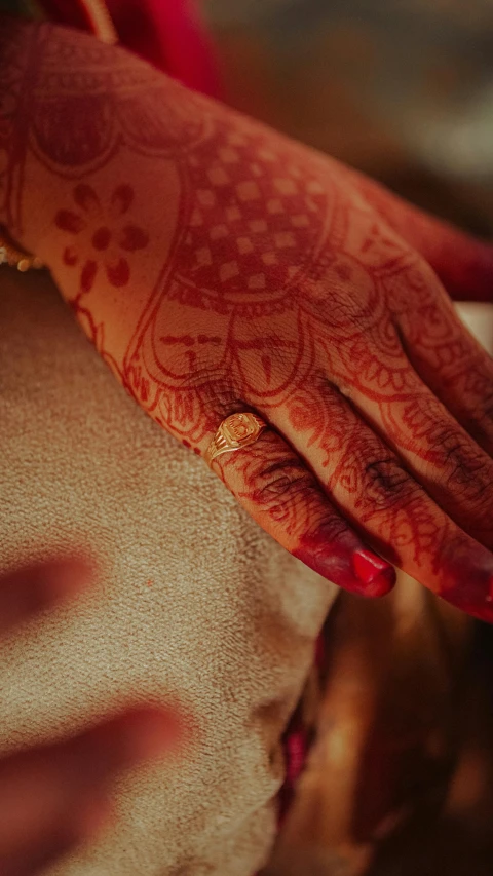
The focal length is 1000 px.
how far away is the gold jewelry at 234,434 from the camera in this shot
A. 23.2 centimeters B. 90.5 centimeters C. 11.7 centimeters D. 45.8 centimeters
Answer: A.
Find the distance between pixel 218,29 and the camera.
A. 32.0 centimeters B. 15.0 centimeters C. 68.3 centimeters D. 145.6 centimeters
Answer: A.
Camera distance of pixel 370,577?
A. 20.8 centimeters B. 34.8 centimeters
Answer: A.
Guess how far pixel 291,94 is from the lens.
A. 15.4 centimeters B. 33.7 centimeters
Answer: B.
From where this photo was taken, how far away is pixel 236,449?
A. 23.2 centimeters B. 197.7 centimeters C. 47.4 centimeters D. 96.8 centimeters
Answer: A.
